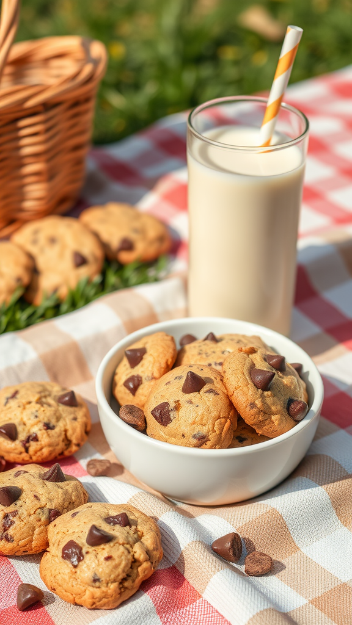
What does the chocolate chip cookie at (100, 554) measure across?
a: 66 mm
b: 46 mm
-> a
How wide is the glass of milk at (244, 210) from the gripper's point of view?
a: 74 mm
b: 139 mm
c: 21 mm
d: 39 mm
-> a
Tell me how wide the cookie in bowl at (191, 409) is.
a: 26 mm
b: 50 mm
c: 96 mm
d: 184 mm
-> b
